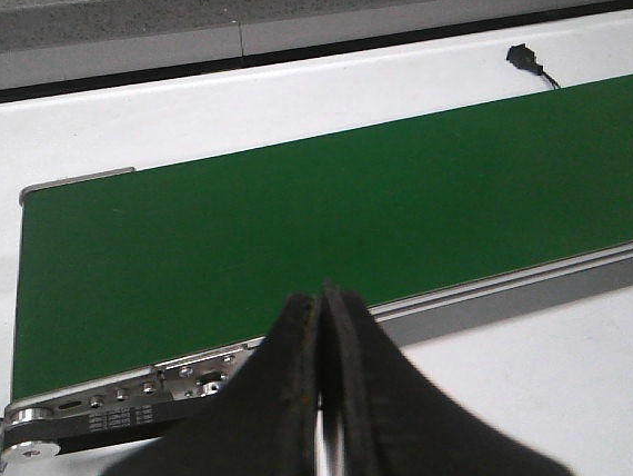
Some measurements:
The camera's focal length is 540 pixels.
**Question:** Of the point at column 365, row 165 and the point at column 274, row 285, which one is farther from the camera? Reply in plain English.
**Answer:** Looking at the point at column 274, row 285 and the point at column 365, row 165, the one further back is the point at column 365, row 165.

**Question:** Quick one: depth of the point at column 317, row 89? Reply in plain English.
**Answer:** Relative to the camera, the point at column 317, row 89 sits at a depth of 54.3 cm.

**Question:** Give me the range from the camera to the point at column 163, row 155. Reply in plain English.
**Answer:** The camera's distance to the point at column 163, row 155 comes out to 49.0 cm.

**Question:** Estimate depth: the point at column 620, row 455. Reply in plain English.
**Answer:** The point at column 620, row 455 has a depth from the camera of 35.2 cm.

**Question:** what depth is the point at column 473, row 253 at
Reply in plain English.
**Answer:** The scene depth at the point at column 473, row 253 is 35.3 cm.

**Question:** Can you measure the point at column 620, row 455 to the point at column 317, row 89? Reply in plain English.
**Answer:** A string stretched from the point at column 620, row 455 to the point at column 317, row 89 would measure 39.2 cm.

